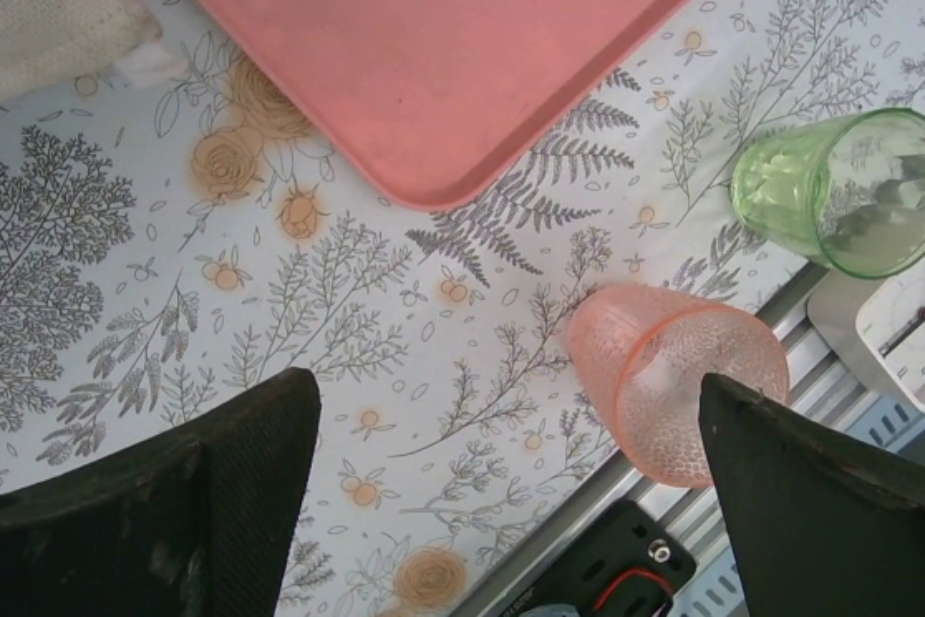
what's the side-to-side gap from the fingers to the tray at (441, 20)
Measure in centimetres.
3.1 cm left, more or less.
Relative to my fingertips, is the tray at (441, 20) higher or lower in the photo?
In the photo, the tray at (441, 20) appears higher than the fingertips.
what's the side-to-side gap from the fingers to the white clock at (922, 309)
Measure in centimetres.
22.9 cm right, more or less.
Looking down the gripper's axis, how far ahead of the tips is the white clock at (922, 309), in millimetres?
About 147 mm, forward only.
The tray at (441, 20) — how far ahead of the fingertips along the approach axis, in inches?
About 8.0 in along the axis.
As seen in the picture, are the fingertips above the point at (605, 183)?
No.
